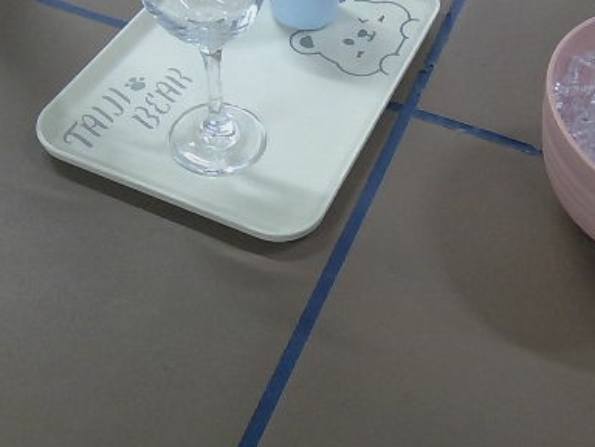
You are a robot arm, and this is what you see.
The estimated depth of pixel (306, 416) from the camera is 0.409 m.
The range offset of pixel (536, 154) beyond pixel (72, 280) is 0.076 m.
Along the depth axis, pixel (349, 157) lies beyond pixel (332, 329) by 0.079 m.
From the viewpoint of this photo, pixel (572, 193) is 0.435 m away.
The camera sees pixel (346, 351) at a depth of 0.434 m.
